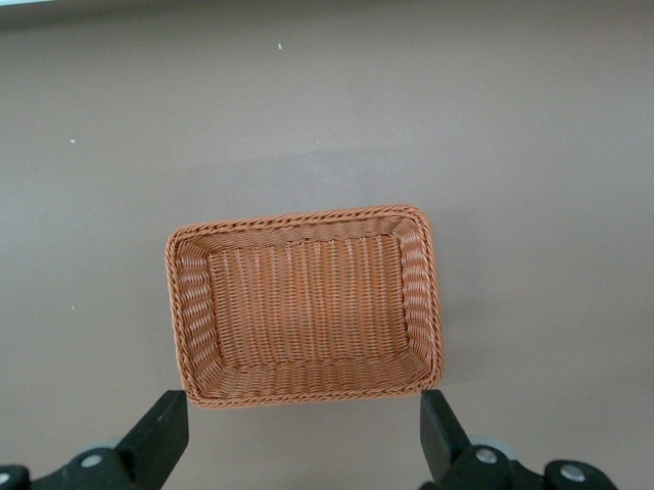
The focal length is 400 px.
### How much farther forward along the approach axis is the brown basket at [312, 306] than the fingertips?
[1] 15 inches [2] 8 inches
[1] 15 inches

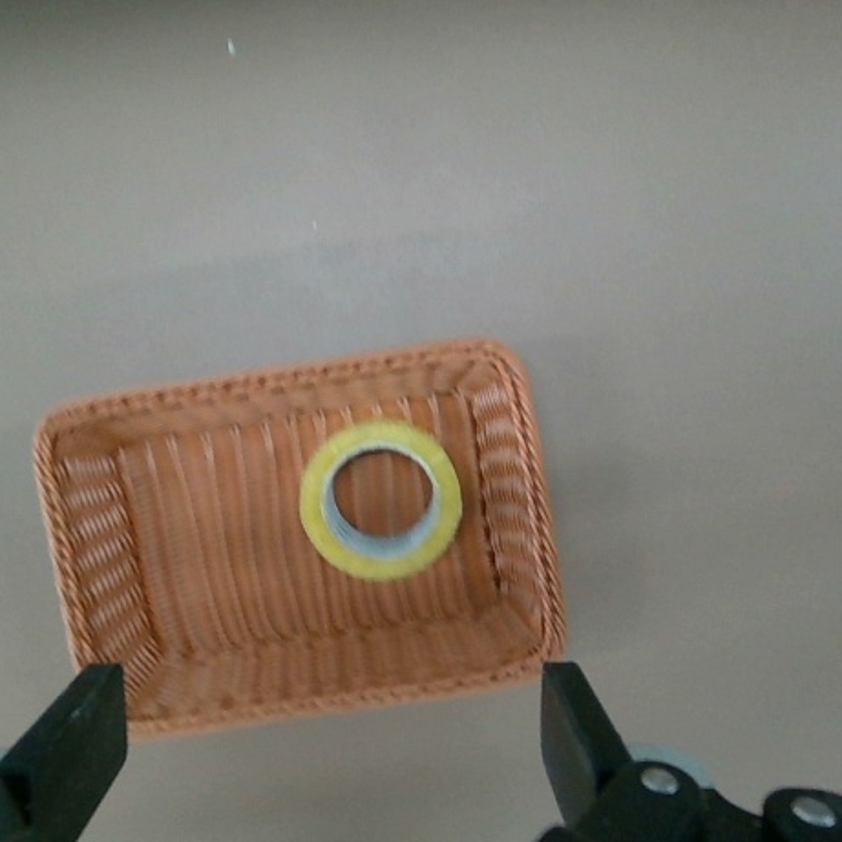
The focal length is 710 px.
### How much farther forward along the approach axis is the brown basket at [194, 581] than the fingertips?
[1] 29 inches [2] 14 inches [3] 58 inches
[2] 14 inches

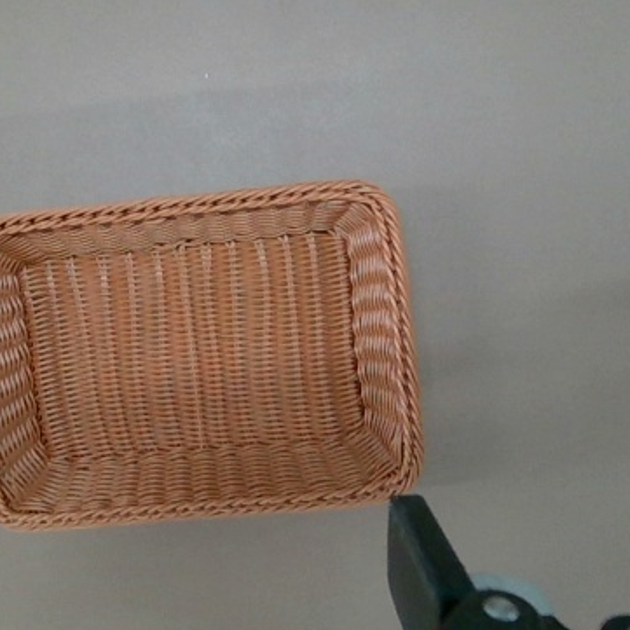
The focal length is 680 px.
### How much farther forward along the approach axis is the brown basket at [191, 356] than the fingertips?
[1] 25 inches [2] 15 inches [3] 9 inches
[2] 15 inches

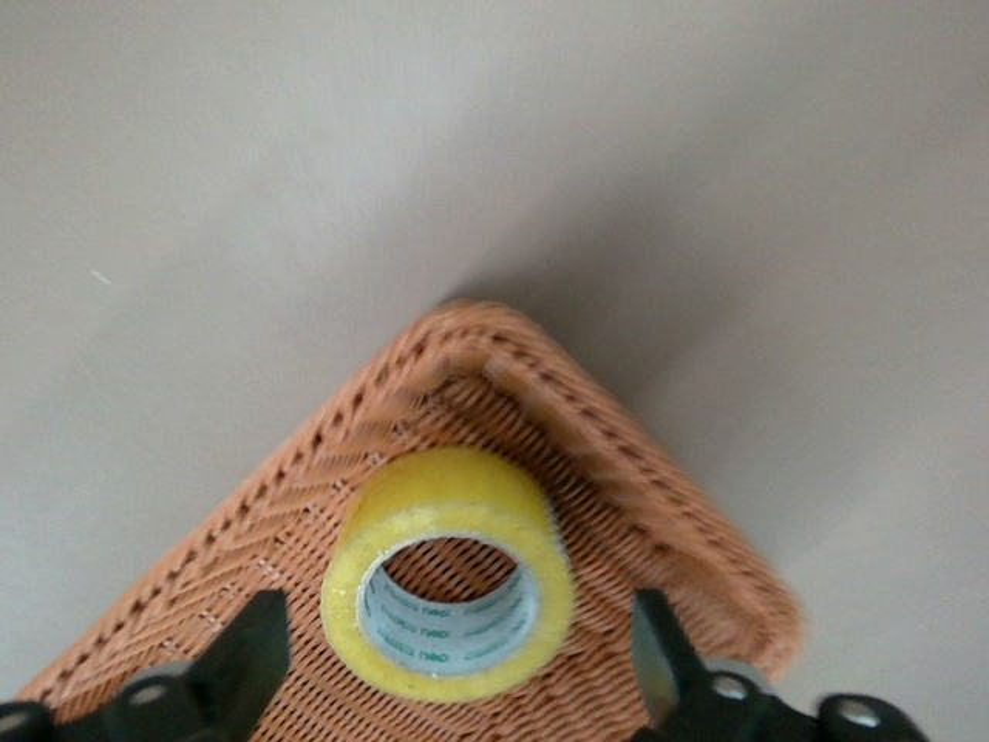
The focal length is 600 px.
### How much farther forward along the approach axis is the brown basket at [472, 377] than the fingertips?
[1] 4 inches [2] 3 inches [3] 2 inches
[1] 4 inches

